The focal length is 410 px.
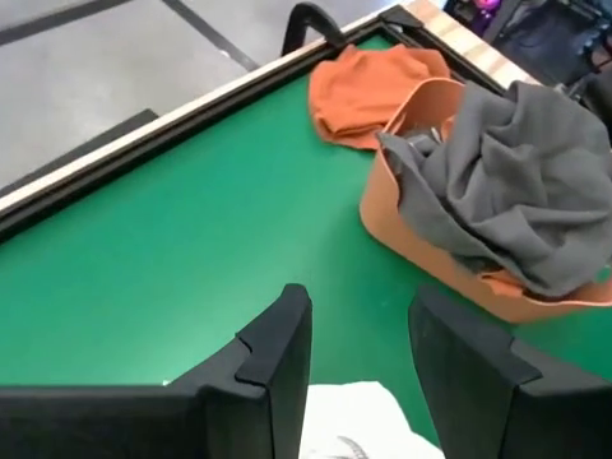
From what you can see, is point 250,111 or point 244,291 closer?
point 244,291

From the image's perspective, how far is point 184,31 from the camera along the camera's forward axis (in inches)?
73.83

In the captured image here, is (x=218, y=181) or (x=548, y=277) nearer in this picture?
(x=548, y=277)

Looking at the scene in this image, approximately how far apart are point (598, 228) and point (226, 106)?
449mm

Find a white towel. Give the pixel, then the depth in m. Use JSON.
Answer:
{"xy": [347, 427], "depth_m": 0.275}

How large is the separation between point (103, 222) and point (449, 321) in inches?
16.59

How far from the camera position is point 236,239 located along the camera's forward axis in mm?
451

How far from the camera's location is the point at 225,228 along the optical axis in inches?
17.90

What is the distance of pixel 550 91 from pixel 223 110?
378 mm

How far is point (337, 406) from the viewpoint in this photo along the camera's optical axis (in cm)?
29.2

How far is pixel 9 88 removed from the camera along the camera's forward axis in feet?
4.931

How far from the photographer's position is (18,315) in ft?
1.196

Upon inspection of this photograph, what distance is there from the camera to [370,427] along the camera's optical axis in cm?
27.3

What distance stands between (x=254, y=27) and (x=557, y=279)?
1979 mm

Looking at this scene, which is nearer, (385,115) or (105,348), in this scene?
(105,348)

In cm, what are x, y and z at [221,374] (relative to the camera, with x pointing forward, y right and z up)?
(6.1, -1.3, -2.1)

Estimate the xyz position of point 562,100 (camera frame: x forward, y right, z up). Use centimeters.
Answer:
(42.1, 26.9, 13.6)

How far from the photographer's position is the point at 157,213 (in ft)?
1.465
